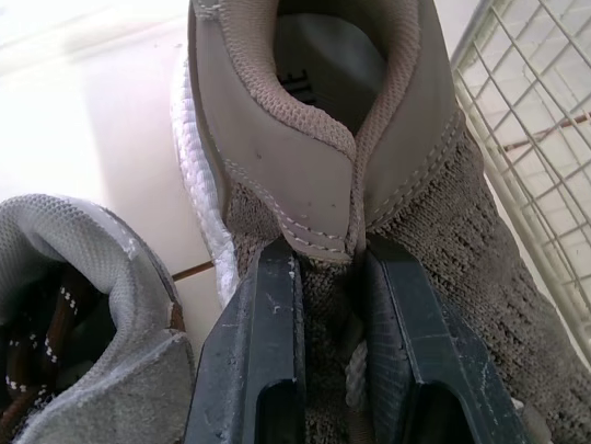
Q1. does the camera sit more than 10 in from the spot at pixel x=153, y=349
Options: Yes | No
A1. No

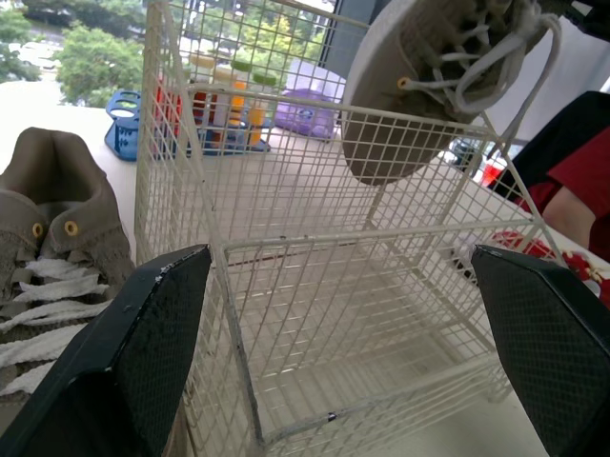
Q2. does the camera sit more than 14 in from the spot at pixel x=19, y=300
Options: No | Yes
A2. No

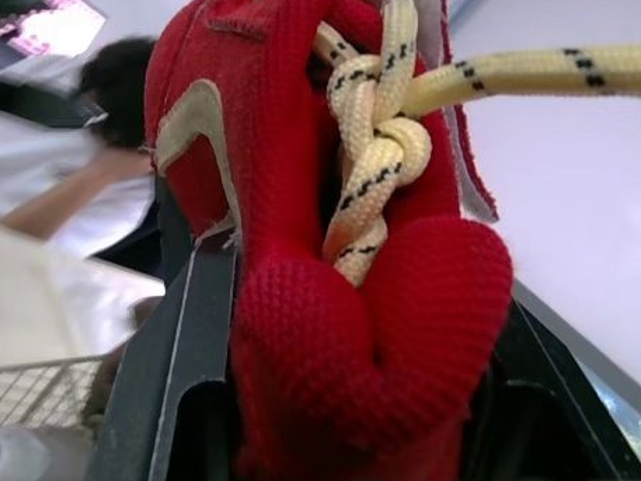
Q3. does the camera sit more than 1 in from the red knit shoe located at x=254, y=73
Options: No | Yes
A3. Yes

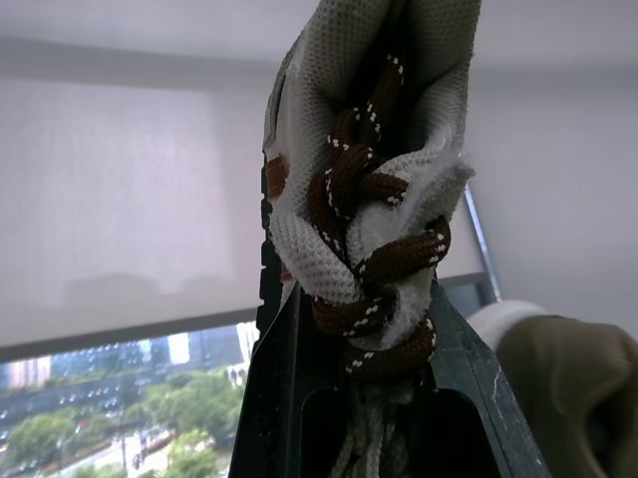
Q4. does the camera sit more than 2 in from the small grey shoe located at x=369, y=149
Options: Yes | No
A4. Yes

